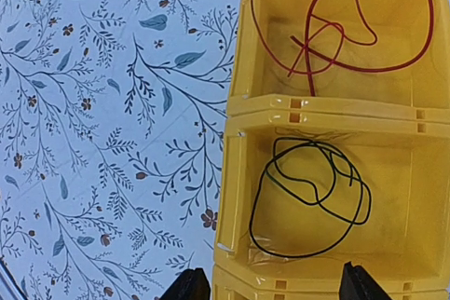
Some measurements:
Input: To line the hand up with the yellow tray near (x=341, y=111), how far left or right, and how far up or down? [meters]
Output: right: 0.048, up: 0.005
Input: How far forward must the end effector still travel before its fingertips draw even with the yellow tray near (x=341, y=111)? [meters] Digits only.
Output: 0.126
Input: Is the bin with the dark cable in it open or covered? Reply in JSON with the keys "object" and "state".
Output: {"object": "bin with the dark cable", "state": "open"}
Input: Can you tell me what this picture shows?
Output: Yellow plastic bins holding a red cable and a dark green or black cable sit on a pale surface patterned with leaves and flowers, with dark gripper tips at the bottom edge.
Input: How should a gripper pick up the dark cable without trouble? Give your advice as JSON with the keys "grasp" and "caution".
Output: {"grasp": "pinch one or more of the loose loops and lift slowly straight up", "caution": "it is thin and flexible, so avoid tugging the loops into a knot or catching the bin wall"}
